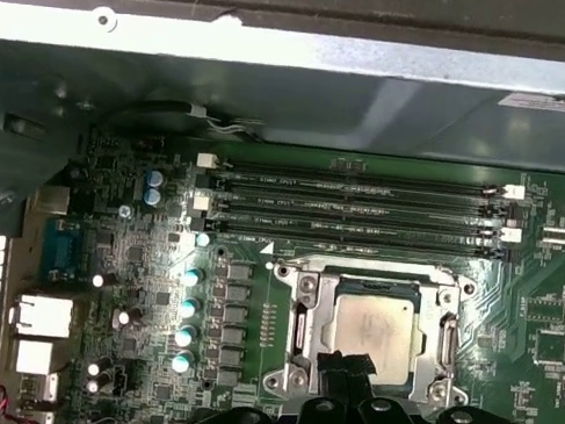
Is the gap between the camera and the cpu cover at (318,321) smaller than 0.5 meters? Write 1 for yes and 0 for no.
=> 1
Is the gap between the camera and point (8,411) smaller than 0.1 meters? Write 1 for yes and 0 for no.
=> 0
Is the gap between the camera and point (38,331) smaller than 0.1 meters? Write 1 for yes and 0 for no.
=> 0
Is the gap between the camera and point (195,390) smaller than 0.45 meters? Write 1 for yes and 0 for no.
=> 1
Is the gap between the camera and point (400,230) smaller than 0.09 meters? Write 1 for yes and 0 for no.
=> 0
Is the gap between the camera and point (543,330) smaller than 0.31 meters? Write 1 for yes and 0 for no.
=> 1
